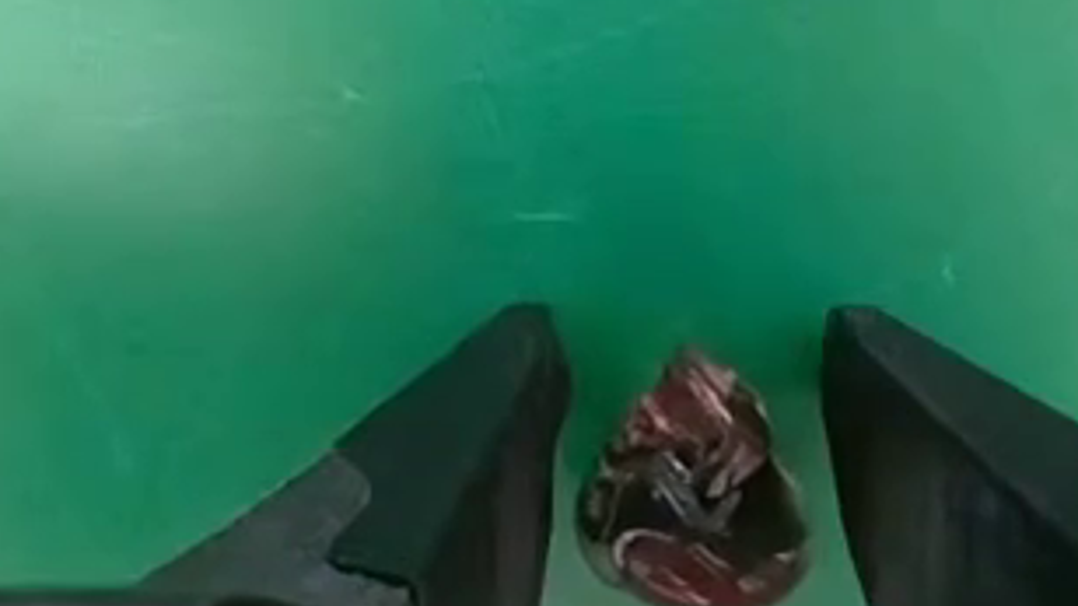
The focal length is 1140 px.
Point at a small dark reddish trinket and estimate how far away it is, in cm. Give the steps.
Pixel: (680, 523)
Edge pixels: (609, 446), (803, 543)
Size in pixels = √((803 − 609)² + (543 − 446)²) = 217 px
Physical size ≈ 1.9 cm
Distance = focal length × physical size / size in pixels = 1140 × 1.9 / 217 = 10.0 cm
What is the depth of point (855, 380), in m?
0.095
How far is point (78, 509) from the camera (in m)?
0.109
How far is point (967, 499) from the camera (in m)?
0.074
